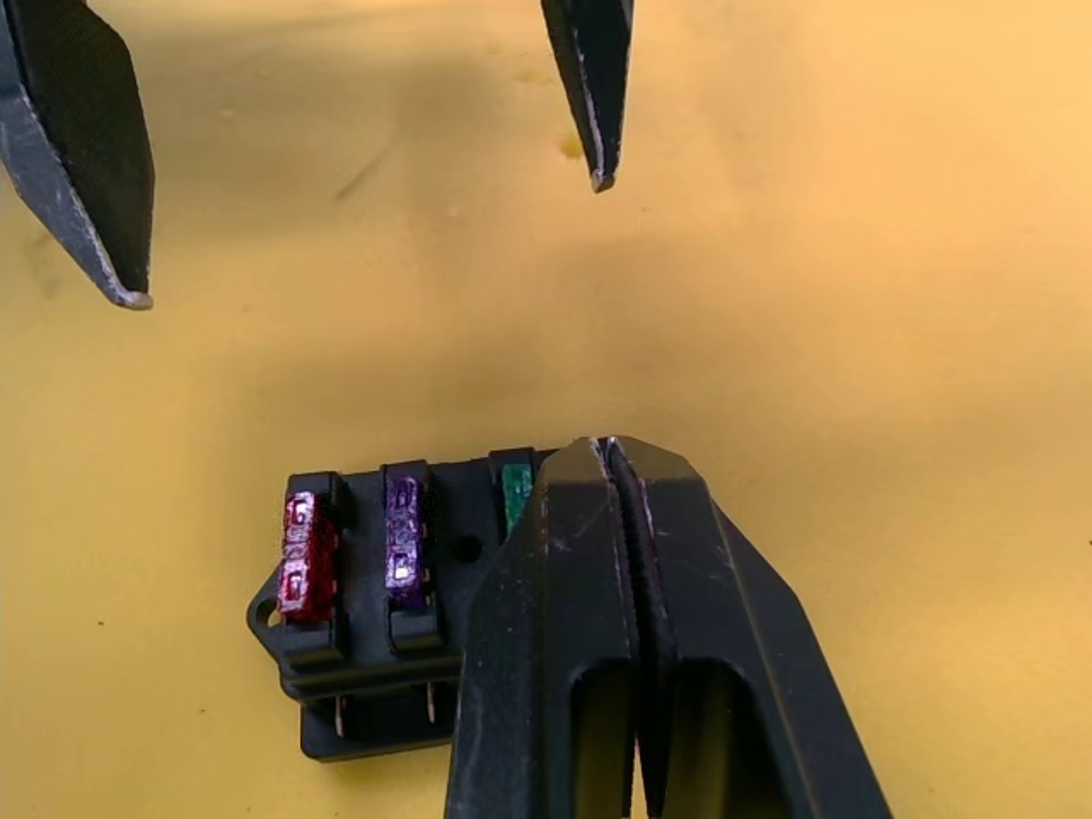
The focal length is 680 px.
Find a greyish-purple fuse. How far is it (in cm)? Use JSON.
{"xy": [403, 490], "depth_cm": 11.0}
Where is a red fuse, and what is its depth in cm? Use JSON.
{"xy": [309, 584], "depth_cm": 10.4}
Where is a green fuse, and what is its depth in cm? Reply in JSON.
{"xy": [517, 473], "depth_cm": 11.2}
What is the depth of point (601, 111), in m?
0.107
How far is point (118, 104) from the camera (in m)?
0.111
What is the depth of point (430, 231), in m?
0.167
